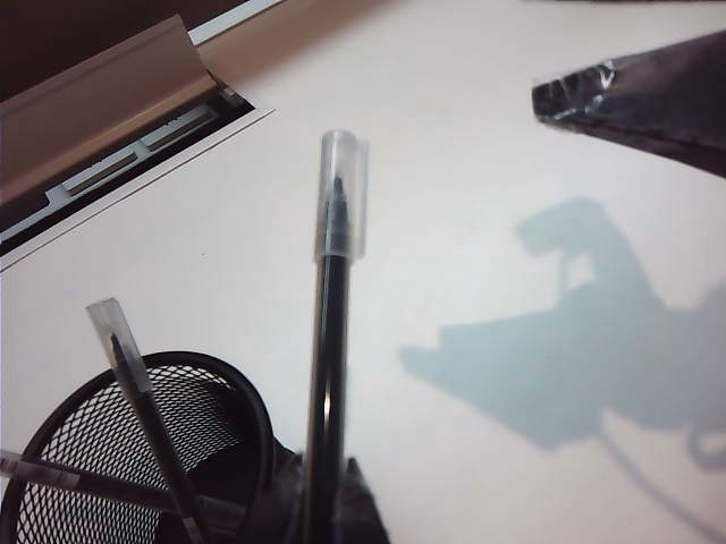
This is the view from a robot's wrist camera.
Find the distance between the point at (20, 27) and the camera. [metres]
The point at (20, 27) sits about 0.410 metres away.
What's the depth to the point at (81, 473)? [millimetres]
The depth is 181 millimetres.
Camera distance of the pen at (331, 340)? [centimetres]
I'd say 11.1 centimetres.
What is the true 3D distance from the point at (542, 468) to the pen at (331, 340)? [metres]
approx 0.174 metres
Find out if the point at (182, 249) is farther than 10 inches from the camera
Yes
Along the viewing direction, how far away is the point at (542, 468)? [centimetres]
Around 24.1 centimetres.
